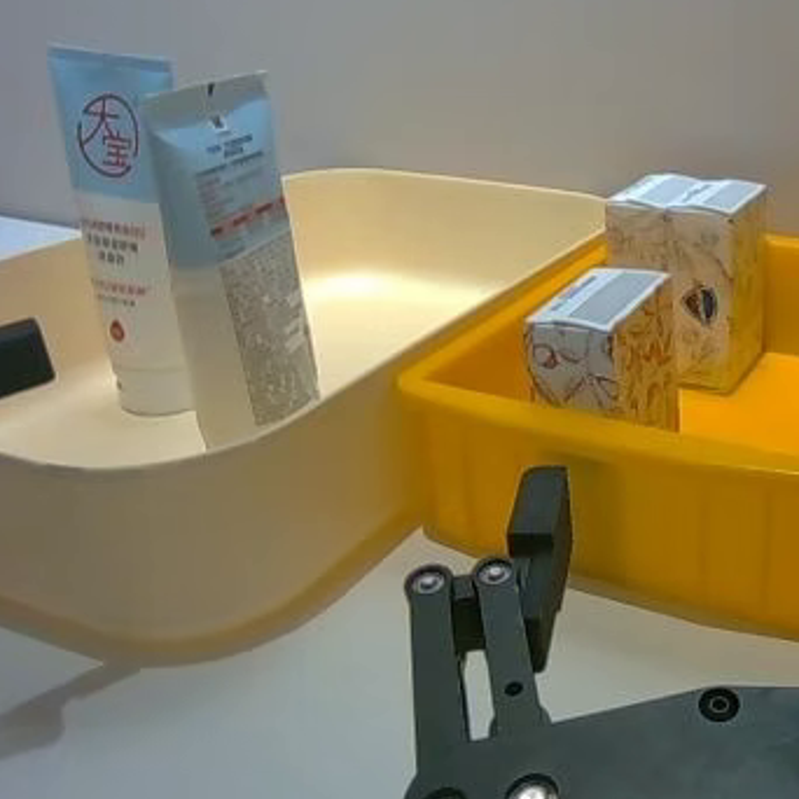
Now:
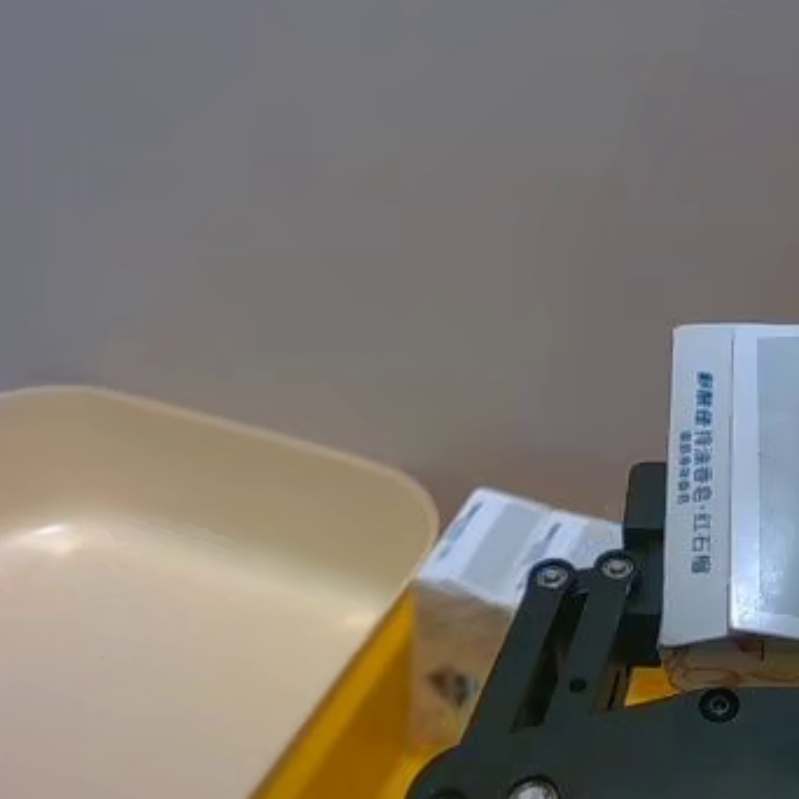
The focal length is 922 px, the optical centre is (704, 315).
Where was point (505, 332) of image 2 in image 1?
[667, 57]
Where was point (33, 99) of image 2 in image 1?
out of view
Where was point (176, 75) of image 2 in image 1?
out of view
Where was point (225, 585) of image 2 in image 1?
[468, 306]
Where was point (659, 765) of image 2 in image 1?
on the gripper
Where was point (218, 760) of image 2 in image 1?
hidden
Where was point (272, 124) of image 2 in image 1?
out of view
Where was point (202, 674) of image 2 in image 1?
hidden
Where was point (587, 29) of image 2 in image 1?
out of view
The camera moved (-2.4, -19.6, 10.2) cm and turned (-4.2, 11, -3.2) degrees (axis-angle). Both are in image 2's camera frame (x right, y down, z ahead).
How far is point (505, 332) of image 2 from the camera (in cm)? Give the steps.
Same point in image 1: (667, 57)
Lens distortion: small
Corrected for the turn = (667, 57) rotated by (4.2, -11, 3.2) degrees = (500, -32)
Shift in y = -32 − 332 = -364 px
Pixels from centre = -32 − 315 = -347 px
Depth = (focal length × move down − pixels from centre × move ahead) / shift = (922 × (-19.6) − (-347) × 10.2) / (-364) = (-18071.2 − (-3539.4)) / (-364) = -14531.8 / (-364) = 39.9 cm
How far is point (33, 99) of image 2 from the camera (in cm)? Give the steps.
Same point in image 1: out of view, so can't triangulate
Estimated depth ≈ 40.3 cm
